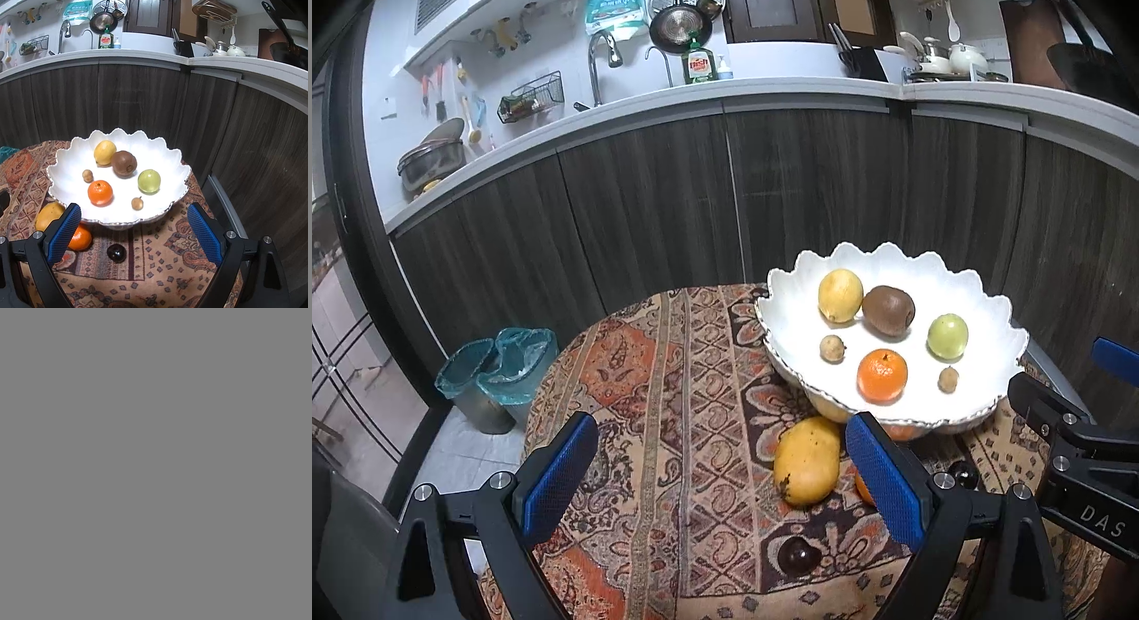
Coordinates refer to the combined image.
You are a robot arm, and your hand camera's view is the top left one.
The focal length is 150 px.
Straight-line distance, the green fruit at x=148, y=181 to the mango at x=47, y=214? 197 millimetres
Straight-line distance, the dark plum at x=116, y=253 to the kiwi at x=123, y=163? 182 millimetres
Straight-line distance, the white scalloped bowl at x=65, y=163 to the lemon at x=104, y=152? 95 millimetres
Of the dark plum at x=116, y=253 and the lemon at x=104, y=152, which lies nearer to the camera? The dark plum
Tell me how wide the kiwi at x=123, y=163 is. 58 millimetres
